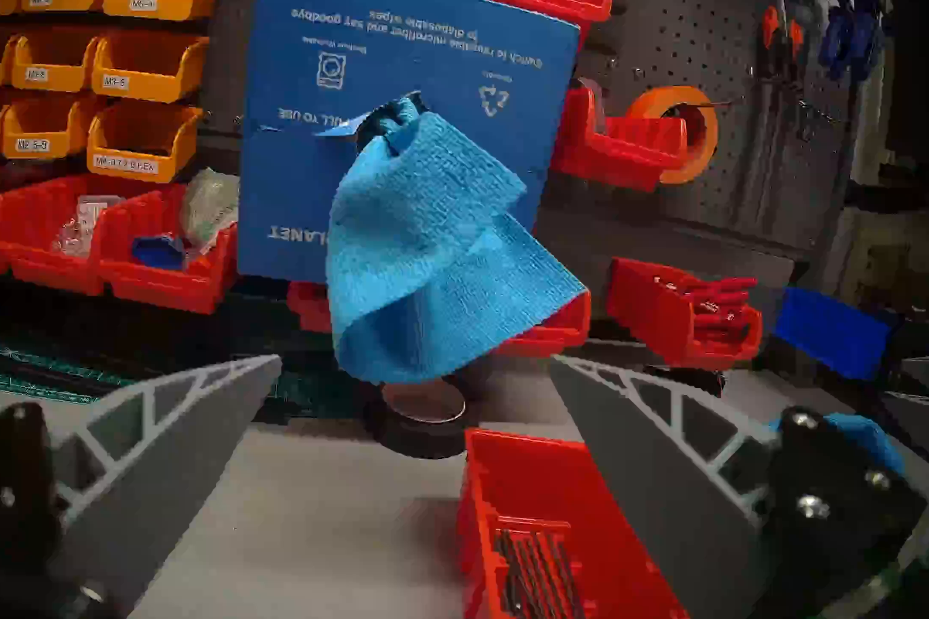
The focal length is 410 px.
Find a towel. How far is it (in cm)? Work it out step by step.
Position in the image: (408, 243)
Edges: (328, 292), (520, 180)
Apparent size = sqrt((520 - 328)^2 + (292 - 180)^2) = 222 px
True size: about 8.2 cm
Depth = focal length * true size / apparent size = 410 * 8.2 / 222 = 15.1 cm
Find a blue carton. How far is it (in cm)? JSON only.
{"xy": [343, 41], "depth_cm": 21.7}
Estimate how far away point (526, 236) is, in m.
0.208
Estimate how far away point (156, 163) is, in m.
0.376
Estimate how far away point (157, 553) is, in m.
0.062
